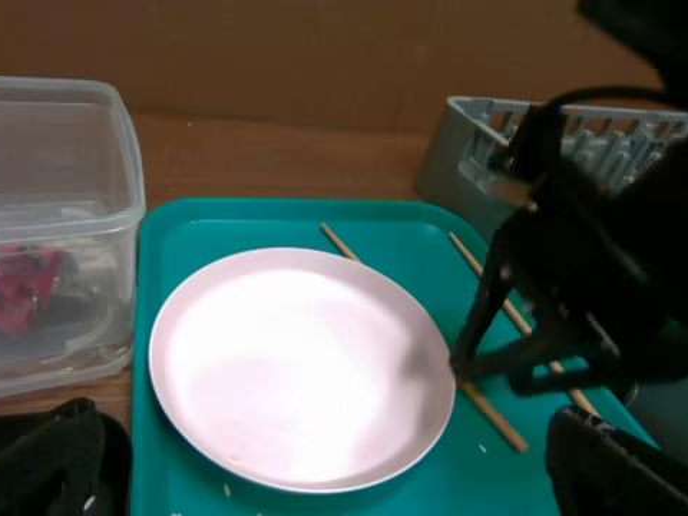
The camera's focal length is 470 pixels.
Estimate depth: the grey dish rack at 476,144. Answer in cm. About 45.2 cm.
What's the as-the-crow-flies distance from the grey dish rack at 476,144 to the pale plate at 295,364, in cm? About 28.6 cm.
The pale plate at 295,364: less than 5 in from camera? Nope.
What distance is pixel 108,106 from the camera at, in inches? About 12.4 in.
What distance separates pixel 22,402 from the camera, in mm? About 239 mm.
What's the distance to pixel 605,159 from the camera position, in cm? About 60.1 cm.
